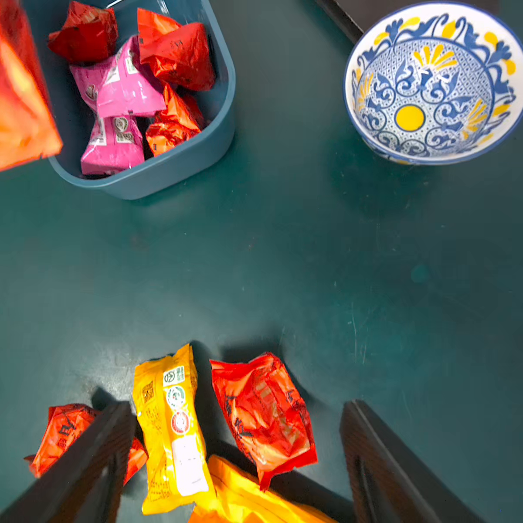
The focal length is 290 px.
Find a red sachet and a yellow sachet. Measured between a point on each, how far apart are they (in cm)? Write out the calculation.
Red sachet: at (261, 402), depth ~ 22.5 cm
Yellow sachet: at (180, 483), depth ~ 21.8 cm
Offset across the image ~ 8.1 cm
Depth offset = 22.5 - 21.8 = 0.7 cm
Straight-line distance = sqrt(offset across the image**2 + depth offset**2) = sqrt(8.1**2 + 0.7**2) = 8.1 cm
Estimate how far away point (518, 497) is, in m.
0.211
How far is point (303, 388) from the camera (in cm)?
24.6
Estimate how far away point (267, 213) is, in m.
0.278
